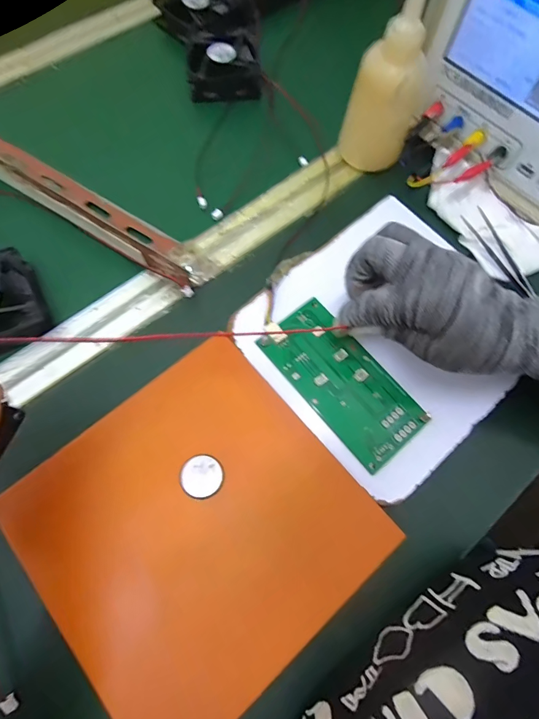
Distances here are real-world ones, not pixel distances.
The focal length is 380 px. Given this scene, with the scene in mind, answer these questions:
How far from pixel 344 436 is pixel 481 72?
1.085 ft

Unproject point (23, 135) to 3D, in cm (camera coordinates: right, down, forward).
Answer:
(-29.9, -27.2, 46.8)

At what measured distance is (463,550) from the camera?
283 mm

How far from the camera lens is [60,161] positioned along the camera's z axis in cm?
49.8

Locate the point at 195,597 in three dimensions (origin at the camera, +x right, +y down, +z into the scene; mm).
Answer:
(-49, 158, 255)

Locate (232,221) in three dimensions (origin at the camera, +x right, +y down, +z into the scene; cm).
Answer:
(-3.5, -13.3, 37.1)

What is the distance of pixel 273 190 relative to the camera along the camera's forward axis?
388 mm

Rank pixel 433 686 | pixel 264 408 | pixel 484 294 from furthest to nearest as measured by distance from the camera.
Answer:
pixel 264 408, pixel 484 294, pixel 433 686

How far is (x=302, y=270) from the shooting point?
338mm

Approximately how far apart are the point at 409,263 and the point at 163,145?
42.9cm

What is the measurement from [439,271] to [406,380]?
9.7 centimetres

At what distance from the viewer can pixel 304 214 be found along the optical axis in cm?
37.7

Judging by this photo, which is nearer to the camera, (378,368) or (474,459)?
(378,368)

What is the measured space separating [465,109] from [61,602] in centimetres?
50.7

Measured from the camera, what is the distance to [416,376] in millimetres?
304

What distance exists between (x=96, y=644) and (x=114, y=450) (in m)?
0.117

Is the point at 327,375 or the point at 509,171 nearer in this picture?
the point at 327,375

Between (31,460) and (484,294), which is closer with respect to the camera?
(484,294)

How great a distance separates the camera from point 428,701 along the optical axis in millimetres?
183

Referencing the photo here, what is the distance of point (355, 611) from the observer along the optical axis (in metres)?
0.263

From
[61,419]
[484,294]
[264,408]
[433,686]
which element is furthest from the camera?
[61,419]

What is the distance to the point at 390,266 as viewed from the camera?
0.248 meters

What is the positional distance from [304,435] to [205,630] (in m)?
0.140
